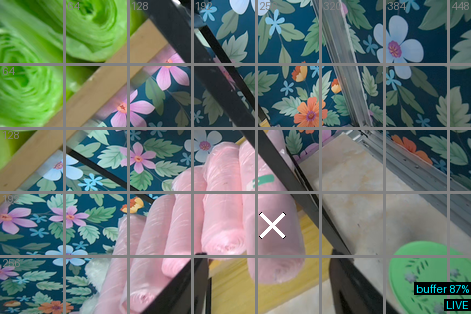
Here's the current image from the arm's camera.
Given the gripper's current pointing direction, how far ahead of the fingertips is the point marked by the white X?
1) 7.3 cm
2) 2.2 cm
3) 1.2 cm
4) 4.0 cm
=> 4) 4.0 cm
